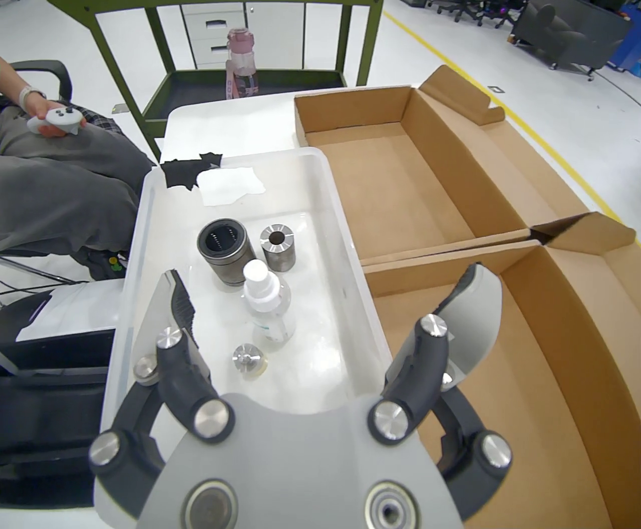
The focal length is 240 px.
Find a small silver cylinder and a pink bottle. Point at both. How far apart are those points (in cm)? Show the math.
Small silver cylinder: pixel (277, 237), depth ≈ 27.7 cm
Pink bottle: pixel (241, 66), depth ≈ 72.4 cm
Offset across the image ≈ 59.8 cm
Depth offset = 72.4 - 27.7 = 44.7 cm
Distance = √(offset across the image² + depth offset²) = √(59.8² + 44.7²) = 74.7 cm
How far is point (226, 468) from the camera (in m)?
0.049
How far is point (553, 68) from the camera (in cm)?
218.2
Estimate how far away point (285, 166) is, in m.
0.280
